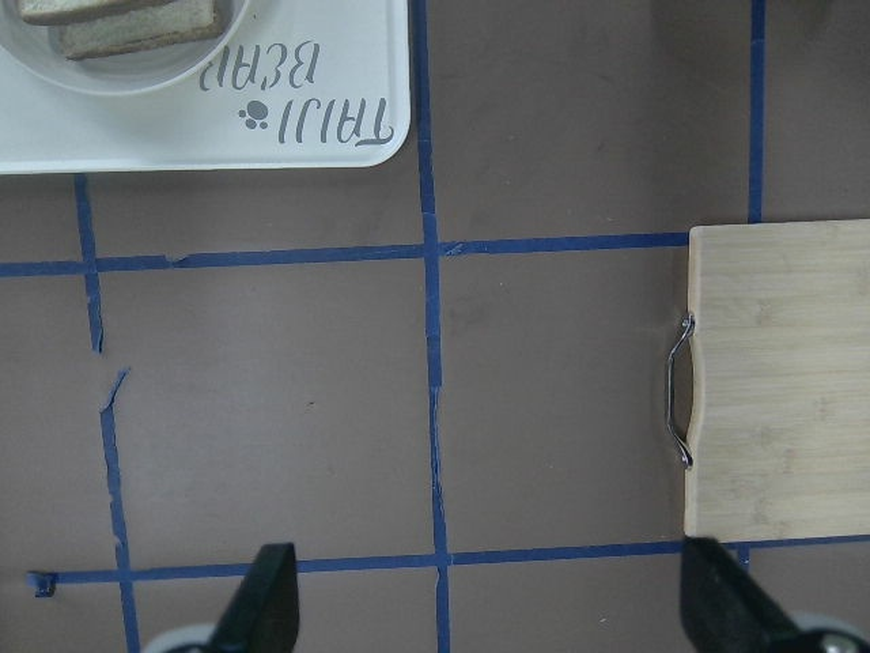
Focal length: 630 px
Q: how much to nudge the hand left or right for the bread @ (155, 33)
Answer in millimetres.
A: Left by 197 millimetres
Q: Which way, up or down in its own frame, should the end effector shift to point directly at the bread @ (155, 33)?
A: Up
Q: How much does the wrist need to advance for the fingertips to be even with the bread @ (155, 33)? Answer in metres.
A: 0.277 metres
